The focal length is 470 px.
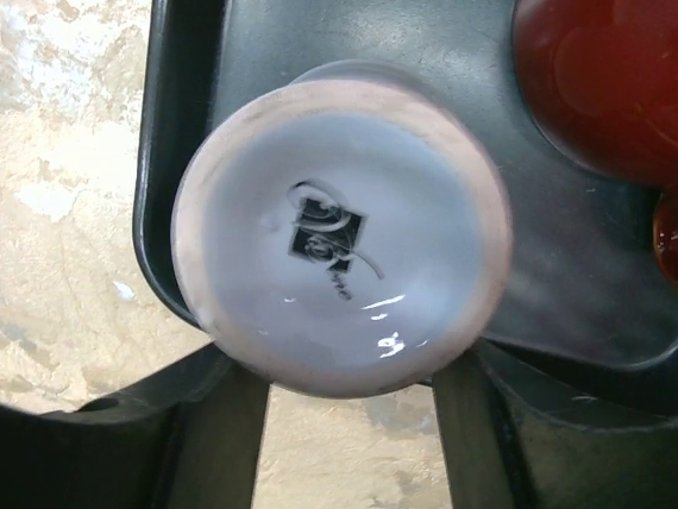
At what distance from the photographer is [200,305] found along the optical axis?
0.320 feet

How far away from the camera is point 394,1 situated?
0.16 m

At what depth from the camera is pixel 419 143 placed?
83 millimetres

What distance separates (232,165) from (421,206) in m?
0.04

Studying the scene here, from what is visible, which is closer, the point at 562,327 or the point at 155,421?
the point at 155,421

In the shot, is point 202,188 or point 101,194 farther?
point 101,194

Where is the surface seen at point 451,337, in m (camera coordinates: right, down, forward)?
(0.023, 0.017, 0.094)

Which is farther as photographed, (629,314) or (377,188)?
(629,314)

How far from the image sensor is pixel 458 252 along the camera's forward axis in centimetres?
9.1

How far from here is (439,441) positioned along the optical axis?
8.60 inches

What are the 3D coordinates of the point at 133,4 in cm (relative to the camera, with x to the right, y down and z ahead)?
(-7.4, -9.0, 17.0)

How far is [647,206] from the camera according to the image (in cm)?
17.6

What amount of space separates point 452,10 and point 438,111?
0.10 meters

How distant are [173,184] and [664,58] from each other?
0.512 ft

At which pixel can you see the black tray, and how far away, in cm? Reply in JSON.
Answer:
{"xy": [322, 29], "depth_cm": 16.7}

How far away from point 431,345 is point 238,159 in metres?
0.05

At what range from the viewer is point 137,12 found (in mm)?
171

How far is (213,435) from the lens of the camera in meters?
0.09
